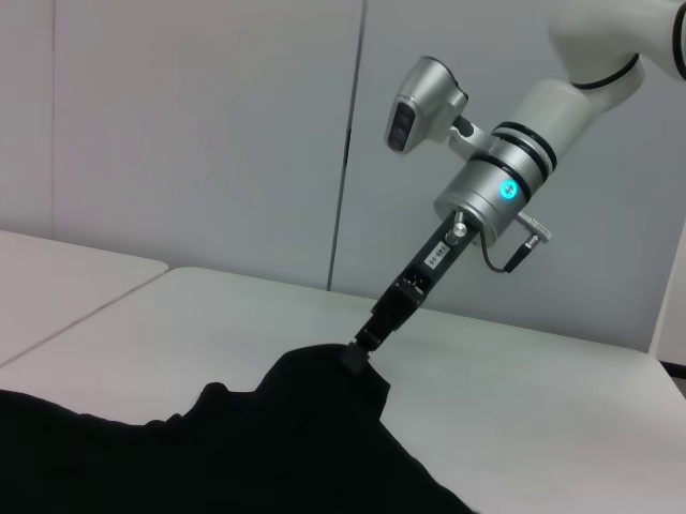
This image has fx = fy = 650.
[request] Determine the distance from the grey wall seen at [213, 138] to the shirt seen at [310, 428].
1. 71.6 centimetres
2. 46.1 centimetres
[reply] 2
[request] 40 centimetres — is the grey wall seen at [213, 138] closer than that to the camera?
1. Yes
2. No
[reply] 2
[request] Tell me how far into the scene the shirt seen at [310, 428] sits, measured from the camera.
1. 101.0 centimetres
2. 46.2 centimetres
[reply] 2
